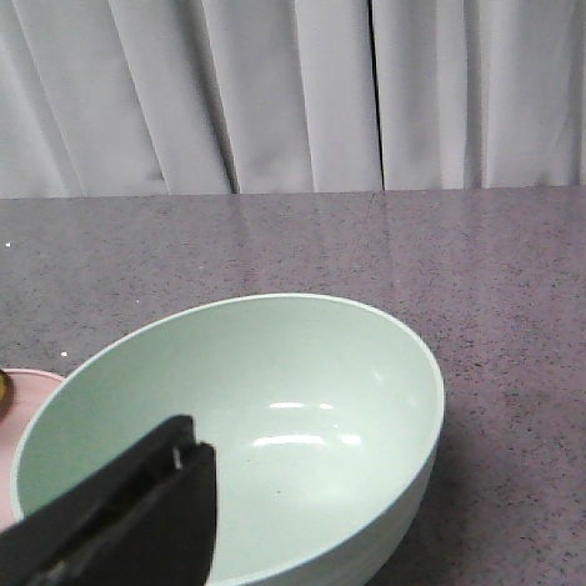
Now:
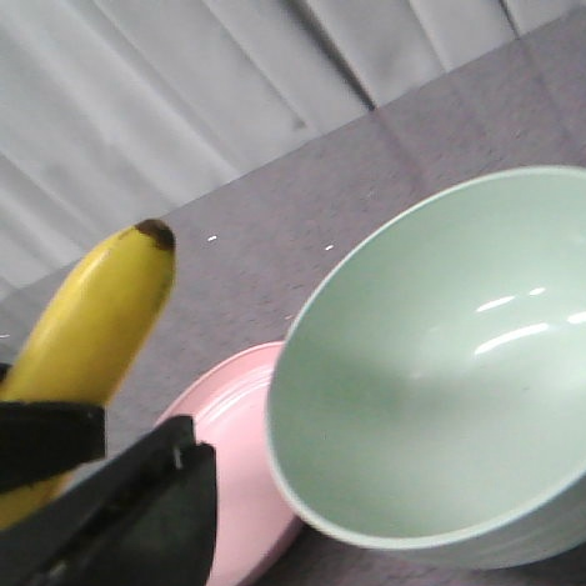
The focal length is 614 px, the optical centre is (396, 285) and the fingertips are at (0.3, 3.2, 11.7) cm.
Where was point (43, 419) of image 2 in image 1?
out of view
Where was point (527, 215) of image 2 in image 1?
[342, 340]
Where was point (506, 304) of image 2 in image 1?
[294, 409]
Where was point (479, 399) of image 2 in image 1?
[232, 489]
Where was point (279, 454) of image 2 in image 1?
[19, 481]
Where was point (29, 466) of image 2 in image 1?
out of view
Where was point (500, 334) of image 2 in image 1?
[278, 434]
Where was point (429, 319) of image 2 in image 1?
[216, 401]
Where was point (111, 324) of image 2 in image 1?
out of view
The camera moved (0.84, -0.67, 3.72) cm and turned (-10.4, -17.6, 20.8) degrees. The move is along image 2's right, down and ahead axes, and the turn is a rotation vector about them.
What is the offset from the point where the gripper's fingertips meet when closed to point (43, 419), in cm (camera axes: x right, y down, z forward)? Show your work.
Same point in image 1: out of view, so can't triangulate
Estimated depth ≈ 21.7 cm
Right of the camera ≈ -12.3 cm
Down from the camera ≈ 4.7 cm
Offset = (right, down, depth) - fingertips = (-12.3, 4.7, 21.7) - (0.3, 3.2, 11.7) = (-12.6, 1.5, 10.0) cm
Would the fingertips close on that exact spot? no
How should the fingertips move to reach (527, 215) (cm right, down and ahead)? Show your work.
Same point in image 1: (342, 340)
Lens distortion: small
With the camera's turn undone = (342, 340) rotated by (10.4, 17.6, -20.8) degrees = (532, 211)
Shift in x = 532 - 527 = 5 px, too small to triangulate
Estimated depth ≈ 32.7 cm
Right of the camera = (x - centre x) * depth / focal length = (527 - 396) * 32.7 / 614 = 7.0 cm
Down from the camera = (y - centre y) * depth / focal length = (215 - 285) * 32.7 / 614 = -3.7 cm
Offset = (right, down, depth) - fingertips = (7.0, -3.7, 32.7) - (0.3, 3.2, 11.7) = (6.7, -6.9, 21.0) cm
Would the fingertips close on that exact spot? no
